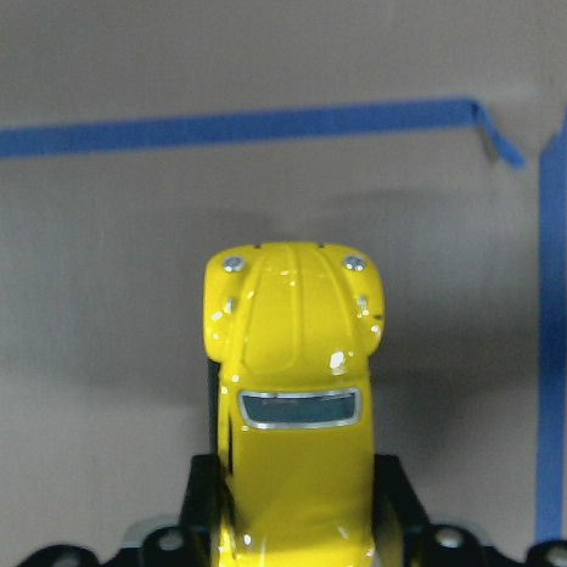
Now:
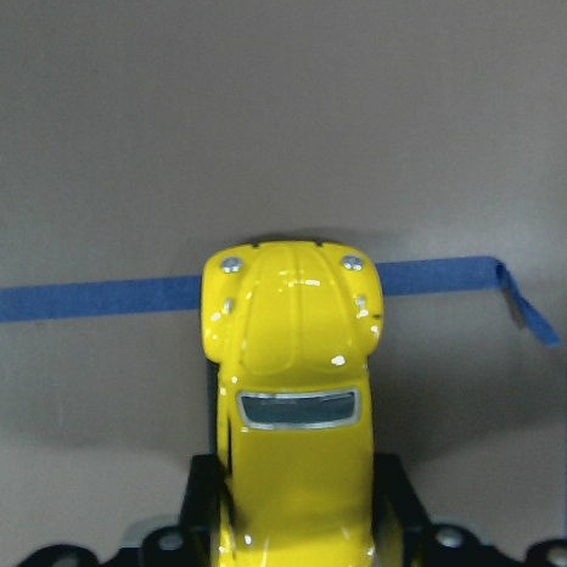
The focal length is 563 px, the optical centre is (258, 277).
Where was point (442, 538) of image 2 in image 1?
on the gripper
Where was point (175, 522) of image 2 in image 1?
on the gripper
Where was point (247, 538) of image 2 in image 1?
moved
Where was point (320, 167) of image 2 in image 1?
[319, 18]
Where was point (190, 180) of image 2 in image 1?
[209, 31]
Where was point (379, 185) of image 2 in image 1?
[369, 34]
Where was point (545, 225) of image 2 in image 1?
[515, 68]
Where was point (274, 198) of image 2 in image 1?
[280, 46]
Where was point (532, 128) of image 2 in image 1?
out of view
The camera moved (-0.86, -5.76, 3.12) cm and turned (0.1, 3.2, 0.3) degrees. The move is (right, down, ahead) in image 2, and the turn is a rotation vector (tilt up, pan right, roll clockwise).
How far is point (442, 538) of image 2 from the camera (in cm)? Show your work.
Same point in image 1: it moves with the camera, so can't triangulate
Depth ≈ 11.2 cm
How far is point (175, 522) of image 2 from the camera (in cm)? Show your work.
Same point in image 1: it moves with the camera, so can't triangulate
Depth ≈ 12.1 cm
